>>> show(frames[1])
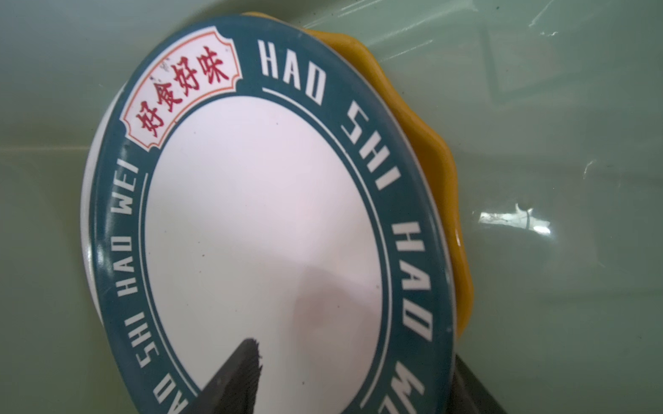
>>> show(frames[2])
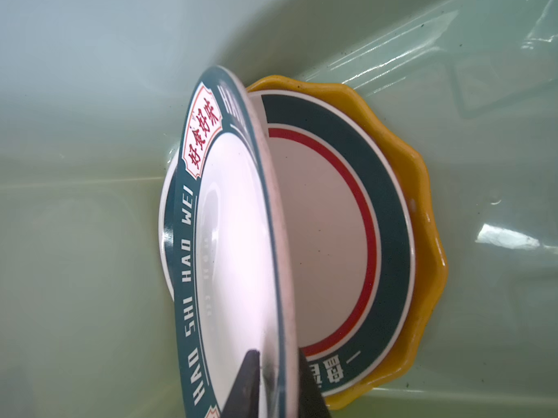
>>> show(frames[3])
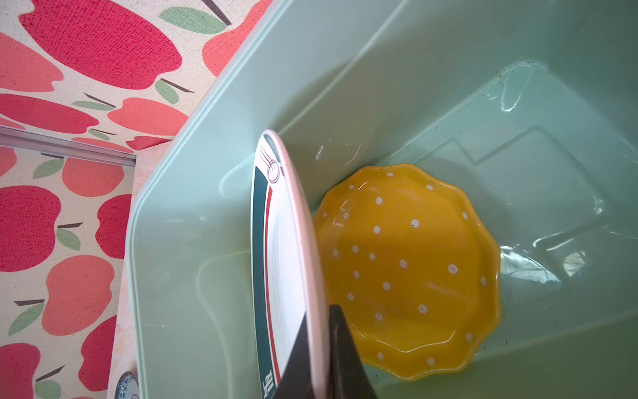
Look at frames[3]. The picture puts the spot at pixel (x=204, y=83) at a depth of 352 mm.
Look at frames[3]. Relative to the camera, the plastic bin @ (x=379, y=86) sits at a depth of 159 mm.
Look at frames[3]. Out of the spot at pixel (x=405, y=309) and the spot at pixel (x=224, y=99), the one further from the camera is the spot at pixel (x=405, y=309).
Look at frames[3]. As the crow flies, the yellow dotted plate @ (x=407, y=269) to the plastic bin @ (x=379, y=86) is 138 mm.
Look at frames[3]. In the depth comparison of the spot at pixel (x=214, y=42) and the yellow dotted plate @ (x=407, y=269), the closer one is the yellow dotted plate @ (x=407, y=269).
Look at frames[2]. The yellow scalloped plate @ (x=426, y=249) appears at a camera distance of 137 mm.
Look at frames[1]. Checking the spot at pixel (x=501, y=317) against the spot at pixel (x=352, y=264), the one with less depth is the spot at pixel (x=352, y=264).
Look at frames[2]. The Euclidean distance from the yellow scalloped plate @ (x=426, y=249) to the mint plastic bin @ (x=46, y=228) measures 214 mm.
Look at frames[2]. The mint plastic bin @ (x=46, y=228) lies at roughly 160 mm from the camera.
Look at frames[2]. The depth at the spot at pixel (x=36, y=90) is 131 mm.
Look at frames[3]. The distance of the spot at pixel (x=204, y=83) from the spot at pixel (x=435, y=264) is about 390 mm.
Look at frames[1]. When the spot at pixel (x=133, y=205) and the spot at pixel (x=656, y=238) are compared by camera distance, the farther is the spot at pixel (x=133, y=205).
